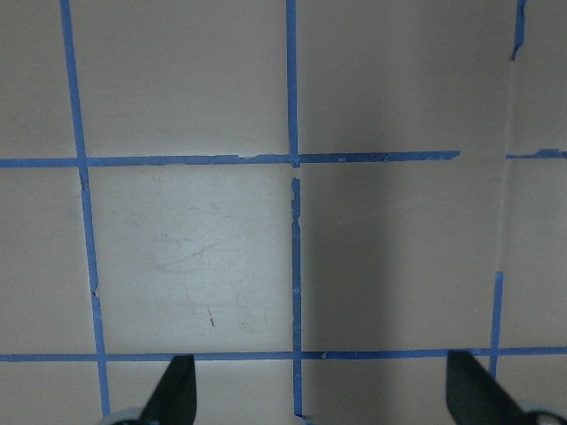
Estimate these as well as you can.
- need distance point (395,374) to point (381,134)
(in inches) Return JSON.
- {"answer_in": 11.4}
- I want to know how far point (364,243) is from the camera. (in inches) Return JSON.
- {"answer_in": 18.7}
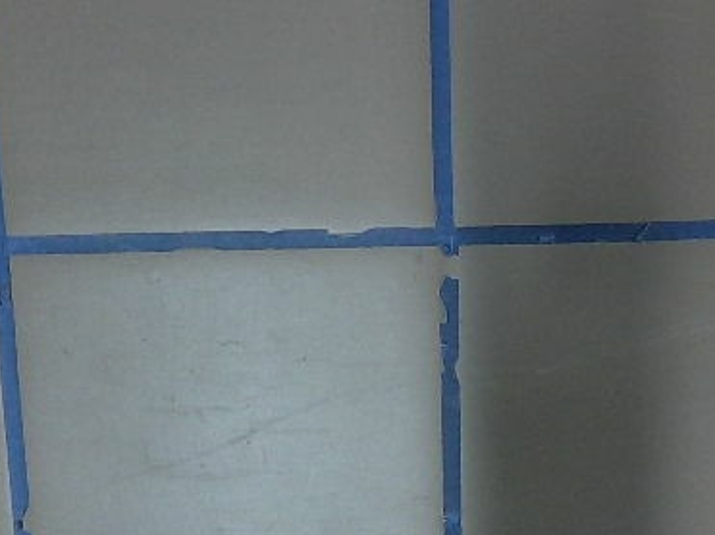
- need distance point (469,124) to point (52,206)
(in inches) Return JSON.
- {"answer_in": 8.7}
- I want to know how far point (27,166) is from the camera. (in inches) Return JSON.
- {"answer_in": 19.2}
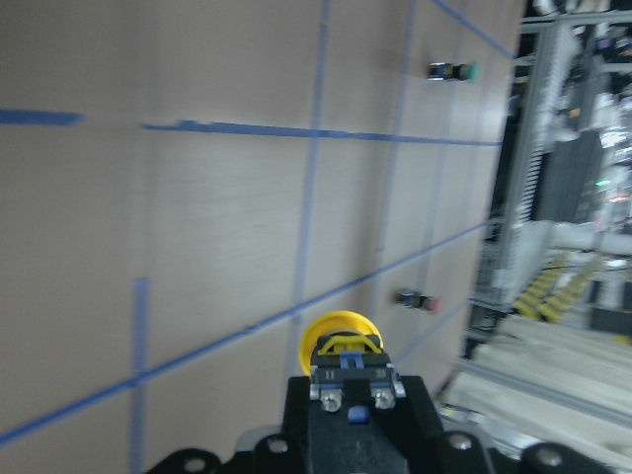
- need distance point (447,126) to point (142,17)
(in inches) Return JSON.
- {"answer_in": 29.5}
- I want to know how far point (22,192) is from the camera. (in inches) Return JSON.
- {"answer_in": 12.5}
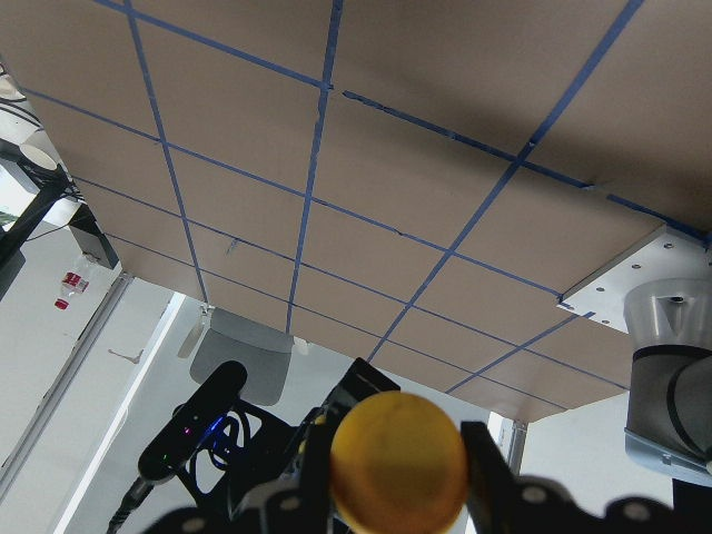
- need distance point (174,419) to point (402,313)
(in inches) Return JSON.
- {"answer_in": 31.0}
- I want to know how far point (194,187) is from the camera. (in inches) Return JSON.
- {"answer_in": 34.7}
